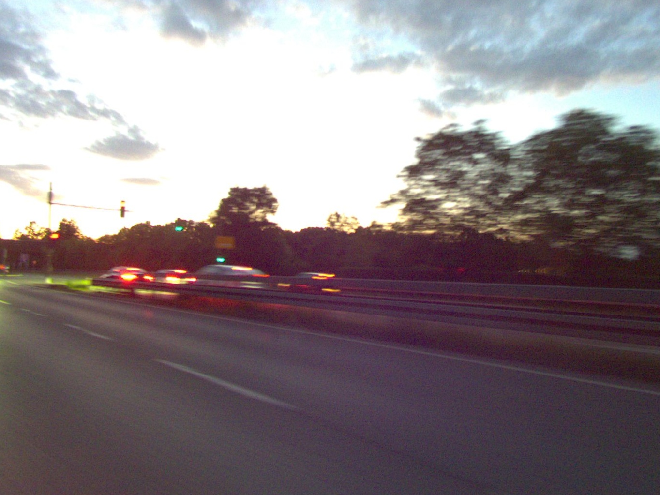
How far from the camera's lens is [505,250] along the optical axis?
36344 millimetres

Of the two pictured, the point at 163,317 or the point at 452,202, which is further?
the point at 452,202

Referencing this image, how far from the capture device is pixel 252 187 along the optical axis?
5775 cm

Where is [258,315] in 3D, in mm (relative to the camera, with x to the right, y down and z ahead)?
(-1962, 1821, 13163)

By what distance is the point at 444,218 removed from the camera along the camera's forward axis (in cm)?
3448

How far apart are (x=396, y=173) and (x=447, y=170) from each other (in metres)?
5.12

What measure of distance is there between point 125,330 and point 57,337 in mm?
1377

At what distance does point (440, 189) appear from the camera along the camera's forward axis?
109 ft

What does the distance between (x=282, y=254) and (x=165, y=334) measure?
4762cm

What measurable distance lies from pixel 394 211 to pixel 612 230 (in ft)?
56.0

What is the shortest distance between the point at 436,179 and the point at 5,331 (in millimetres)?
29836

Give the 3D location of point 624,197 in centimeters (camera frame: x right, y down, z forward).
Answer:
(1931, -319, 3177)

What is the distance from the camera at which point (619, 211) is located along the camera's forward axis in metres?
30.6

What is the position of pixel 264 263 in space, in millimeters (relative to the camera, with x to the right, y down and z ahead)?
(-8027, 1919, 59407)

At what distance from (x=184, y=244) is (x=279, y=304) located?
53.2 meters

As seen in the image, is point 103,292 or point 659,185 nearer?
point 103,292

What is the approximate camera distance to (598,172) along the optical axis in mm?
30461

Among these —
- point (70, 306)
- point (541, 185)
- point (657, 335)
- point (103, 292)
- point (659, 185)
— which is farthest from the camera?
point (541, 185)

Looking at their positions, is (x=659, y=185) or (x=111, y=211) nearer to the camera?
(x=659, y=185)

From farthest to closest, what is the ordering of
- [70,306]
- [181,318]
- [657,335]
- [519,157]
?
[519,157] > [70,306] > [181,318] > [657,335]

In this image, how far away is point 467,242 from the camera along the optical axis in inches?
1376

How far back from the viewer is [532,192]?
32.4 metres

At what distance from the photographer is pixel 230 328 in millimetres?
11186
